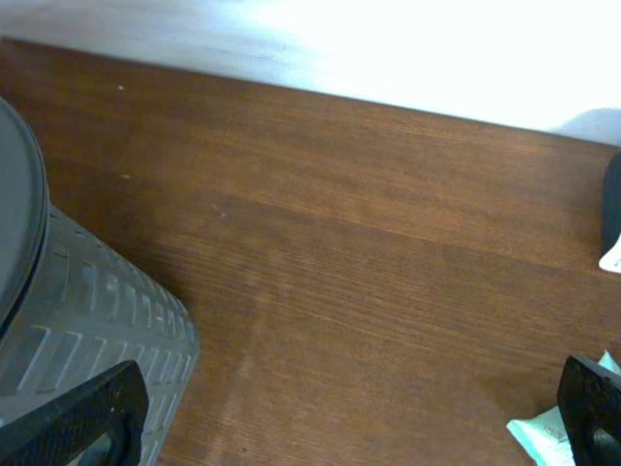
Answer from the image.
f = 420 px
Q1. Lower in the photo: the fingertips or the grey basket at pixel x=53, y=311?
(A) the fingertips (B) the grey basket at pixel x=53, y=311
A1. A

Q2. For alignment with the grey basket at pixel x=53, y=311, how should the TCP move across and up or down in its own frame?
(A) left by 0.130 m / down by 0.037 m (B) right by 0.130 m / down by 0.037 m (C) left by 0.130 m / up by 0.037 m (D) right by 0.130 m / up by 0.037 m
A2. A

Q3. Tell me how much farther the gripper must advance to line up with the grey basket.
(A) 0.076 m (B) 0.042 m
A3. A

